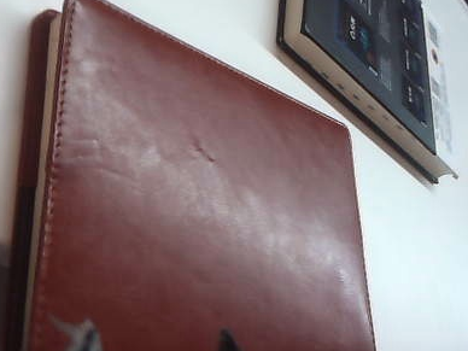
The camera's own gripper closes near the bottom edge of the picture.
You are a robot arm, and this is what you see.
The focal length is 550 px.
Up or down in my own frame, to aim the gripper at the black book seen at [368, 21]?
It's down in the gripper's frame.
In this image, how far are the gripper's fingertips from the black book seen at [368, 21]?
It measures 38.3 centimeters.
